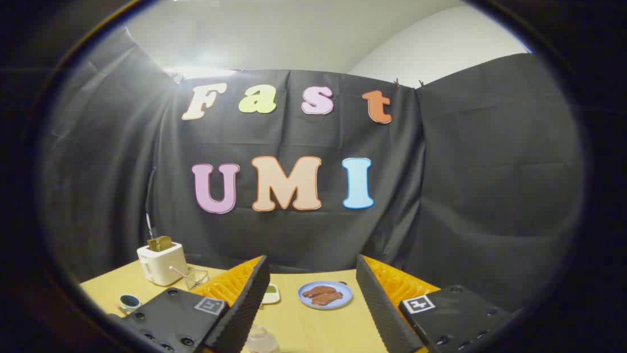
sensor-to-bright glare @ <195, 71> distance	102.1 centimetres
measured distance the black cloth wall @ <461, 201> to the bright glare @ <195, 71>	201.0 centimetres
the black cloth wall @ <461, 201> depth	66.2 centimetres
camera depth of the spot at <234, 294>	7.9 centimetres
estimated depth of the spot at <292, 51>	107.2 centimetres
point-to-point distance the spot at <228, 117>–the spot at <292, 51>	75.1 centimetres
